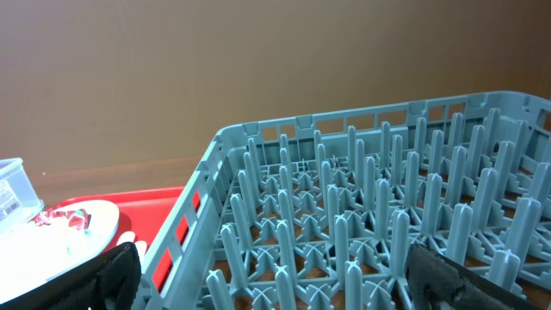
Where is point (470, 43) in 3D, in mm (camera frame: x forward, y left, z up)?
(540, -386, 216)

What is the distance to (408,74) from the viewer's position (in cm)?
56.8

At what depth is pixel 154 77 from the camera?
58.6 cm

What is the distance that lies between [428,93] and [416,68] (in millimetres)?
62

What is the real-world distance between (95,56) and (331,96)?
500mm

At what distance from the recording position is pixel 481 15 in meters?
0.519

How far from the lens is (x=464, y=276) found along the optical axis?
69 millimetres

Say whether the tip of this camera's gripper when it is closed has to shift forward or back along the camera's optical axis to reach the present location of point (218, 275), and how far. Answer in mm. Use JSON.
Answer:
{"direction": "forward", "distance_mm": 118}

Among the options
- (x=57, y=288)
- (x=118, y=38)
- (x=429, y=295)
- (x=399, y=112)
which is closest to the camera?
(x=57, y=288)

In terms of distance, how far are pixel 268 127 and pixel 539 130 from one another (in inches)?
15.98

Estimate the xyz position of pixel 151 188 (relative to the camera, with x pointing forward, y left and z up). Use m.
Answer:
(0.544, 0.236, -0.067)

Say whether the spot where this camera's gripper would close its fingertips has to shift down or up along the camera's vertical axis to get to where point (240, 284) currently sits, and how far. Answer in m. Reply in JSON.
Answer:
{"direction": "down", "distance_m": 0.102}

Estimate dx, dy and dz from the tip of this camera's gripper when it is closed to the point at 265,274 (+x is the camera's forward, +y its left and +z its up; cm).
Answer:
(21.3, 0.8, -9.8)

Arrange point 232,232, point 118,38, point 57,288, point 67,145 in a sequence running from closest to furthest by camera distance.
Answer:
point 57,288 < point 232,232 < point 118,38 < point 67,145

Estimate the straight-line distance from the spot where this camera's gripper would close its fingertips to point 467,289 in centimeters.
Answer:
5.5

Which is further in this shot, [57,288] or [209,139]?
[209,139]

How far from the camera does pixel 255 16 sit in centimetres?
53.2

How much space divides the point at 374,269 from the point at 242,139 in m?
0.305

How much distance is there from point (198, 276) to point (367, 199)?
231 mm

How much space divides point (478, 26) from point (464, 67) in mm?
76

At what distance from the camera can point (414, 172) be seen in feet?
1.162

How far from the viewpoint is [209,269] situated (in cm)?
32.6

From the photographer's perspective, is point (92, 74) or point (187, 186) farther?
point (92, 74)

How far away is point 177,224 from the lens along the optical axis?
0.277 metres

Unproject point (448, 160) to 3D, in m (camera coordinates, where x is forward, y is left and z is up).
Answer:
(0.420, -0.266, -0.010)

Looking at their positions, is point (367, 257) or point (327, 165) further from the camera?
point (327, 165)

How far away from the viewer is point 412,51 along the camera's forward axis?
54.9 cm
